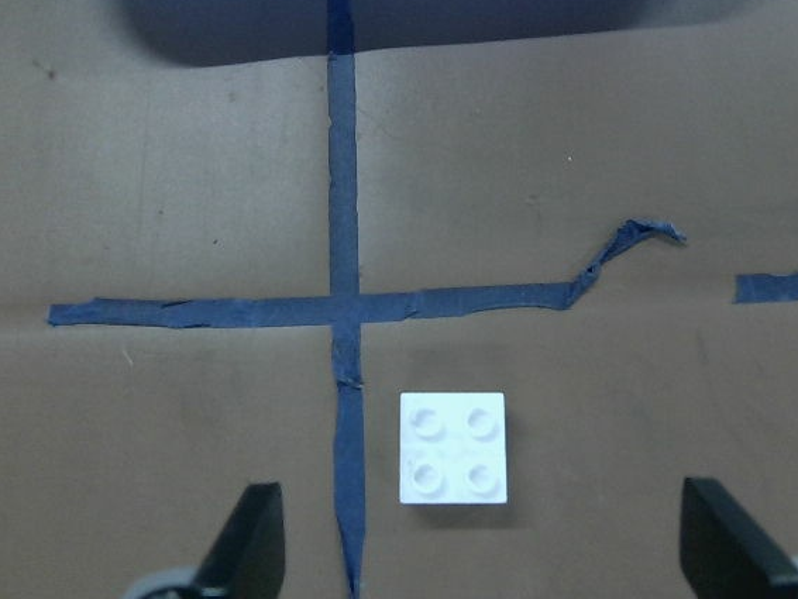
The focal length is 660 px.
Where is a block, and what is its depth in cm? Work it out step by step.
Location: (450, 430)
Opposite edges: (453, 393), (453, 503)
Apparent size = 503 − 393 = 110 px
Actual size ≈ 3.2 cm
Distance = focal length × actual size / apparent size = 660 × 3.2 / 110 = 19.2 cm
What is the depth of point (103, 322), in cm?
22.6
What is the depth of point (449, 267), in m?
0.23
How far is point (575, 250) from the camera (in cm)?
23.0
